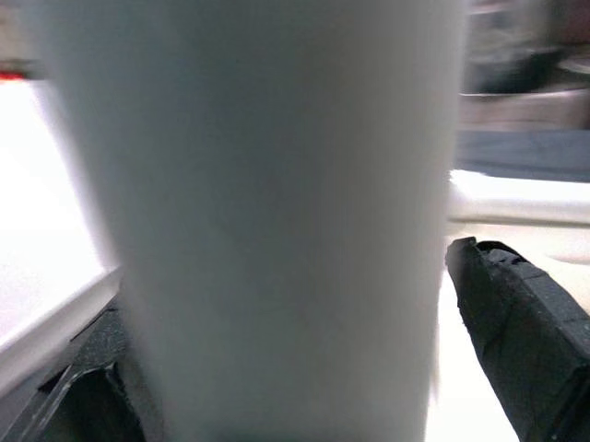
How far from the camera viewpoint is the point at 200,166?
46mm

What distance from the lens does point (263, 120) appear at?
0.141 ft

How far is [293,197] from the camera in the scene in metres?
0.046

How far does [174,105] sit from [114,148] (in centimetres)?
1.2

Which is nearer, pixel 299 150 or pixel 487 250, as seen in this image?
pixel 299 150

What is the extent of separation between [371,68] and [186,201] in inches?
1.12

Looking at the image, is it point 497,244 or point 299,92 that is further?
point 497,244

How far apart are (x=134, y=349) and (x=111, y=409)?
0.010 meters

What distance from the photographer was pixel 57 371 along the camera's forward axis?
0.060 m

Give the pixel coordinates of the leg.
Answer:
(268, 212)

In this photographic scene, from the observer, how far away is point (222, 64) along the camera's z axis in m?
0.041

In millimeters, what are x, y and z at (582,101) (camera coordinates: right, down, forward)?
(621, -245, 801)

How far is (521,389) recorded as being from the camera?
0.226ft

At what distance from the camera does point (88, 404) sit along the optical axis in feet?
0.198

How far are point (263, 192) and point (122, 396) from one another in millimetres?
46

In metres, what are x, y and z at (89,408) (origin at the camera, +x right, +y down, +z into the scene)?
(-0.034, 0.032, 0.061)

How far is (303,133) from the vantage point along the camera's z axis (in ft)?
0.143
